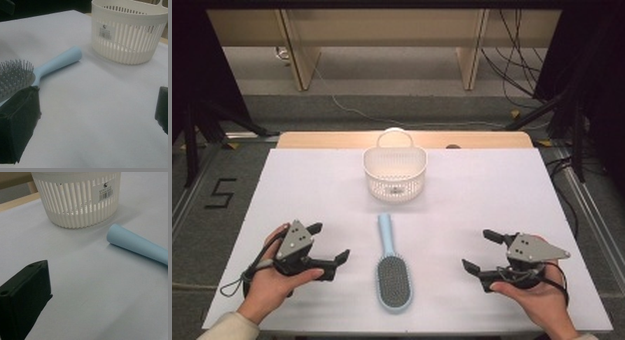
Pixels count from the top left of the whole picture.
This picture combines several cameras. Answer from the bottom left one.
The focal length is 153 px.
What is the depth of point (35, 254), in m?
0.235
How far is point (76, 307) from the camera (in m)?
0.172
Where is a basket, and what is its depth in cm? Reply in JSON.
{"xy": [77, 199], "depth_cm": 23.1}
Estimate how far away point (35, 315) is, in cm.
7.6
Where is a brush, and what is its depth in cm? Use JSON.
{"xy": [152, 247], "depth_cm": 21.2}
